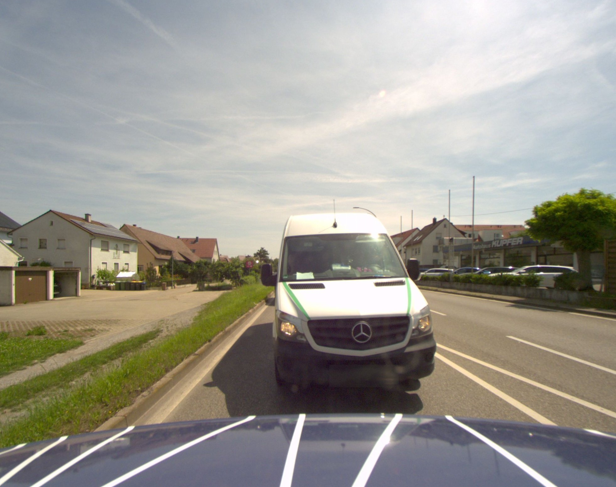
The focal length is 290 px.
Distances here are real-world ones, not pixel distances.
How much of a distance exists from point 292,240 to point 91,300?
24579mm

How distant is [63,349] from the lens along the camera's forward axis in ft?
23.8

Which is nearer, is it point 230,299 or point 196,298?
point 230,299

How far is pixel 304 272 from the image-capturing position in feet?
16.9

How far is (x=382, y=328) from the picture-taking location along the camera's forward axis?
291 cm

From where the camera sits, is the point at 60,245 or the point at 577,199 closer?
the point at 577,199

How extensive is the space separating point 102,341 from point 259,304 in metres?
5.80

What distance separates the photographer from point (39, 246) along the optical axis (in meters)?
33.2

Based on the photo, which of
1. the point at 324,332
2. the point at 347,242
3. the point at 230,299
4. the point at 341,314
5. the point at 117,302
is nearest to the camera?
the point at 324,332

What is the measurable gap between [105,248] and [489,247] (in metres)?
45.7

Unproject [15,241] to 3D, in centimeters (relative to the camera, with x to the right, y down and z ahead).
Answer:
(-3436, -17, 3299)

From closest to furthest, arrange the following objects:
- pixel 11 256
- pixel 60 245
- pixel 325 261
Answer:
pixel 325 261 < pixel 11 256 < pixel 60 245

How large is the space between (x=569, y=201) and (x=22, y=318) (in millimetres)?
23935

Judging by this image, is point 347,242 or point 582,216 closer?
point 347,242

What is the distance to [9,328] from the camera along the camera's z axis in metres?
10.4

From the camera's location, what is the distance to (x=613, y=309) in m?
8.74

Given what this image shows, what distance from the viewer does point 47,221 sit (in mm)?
33428

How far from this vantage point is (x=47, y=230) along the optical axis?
33.3 m

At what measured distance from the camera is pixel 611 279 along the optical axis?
30.2ft

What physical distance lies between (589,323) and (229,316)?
1039 cm

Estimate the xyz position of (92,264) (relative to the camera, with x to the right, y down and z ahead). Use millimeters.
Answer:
(-26003, 2585, 33776)

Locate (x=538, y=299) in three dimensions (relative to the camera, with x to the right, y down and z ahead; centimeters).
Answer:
(977, 239, 1212)

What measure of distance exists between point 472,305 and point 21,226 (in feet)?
150
